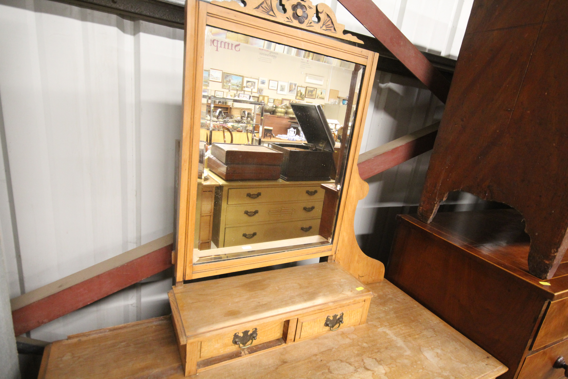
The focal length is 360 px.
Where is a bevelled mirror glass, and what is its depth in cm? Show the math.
Pixel: (269, 145)
Edge pixels: (250, 256), (284, 46)
Span in the image = sqrt((284 - 250)**2 + (256 - 46)**2) = 213 px
Actual span ~ 60.0 cm
Distance from the camera = focal length * actual span / span in the image = 360 * 60.0 / 213 = 101.4 cm
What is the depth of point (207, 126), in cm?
86.6
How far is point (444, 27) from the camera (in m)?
1.43
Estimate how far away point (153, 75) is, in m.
1.05
